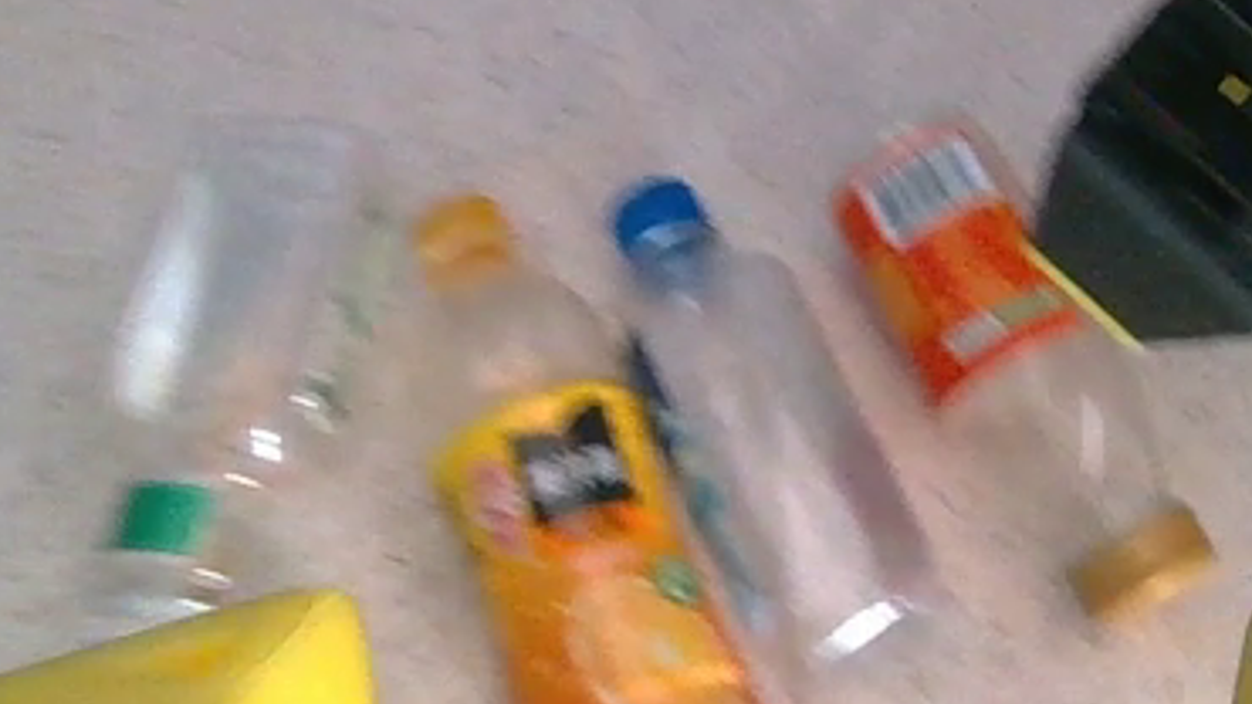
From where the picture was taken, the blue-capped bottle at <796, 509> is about 35.1 cm away.
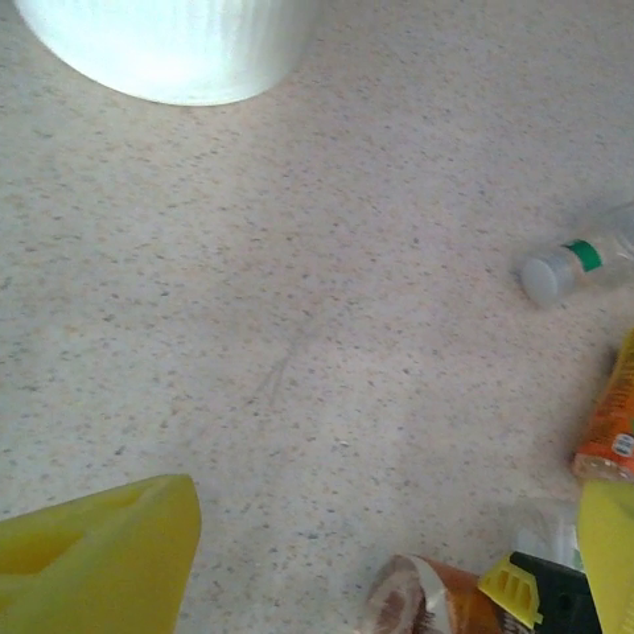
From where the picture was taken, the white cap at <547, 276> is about 38.3 cm away.
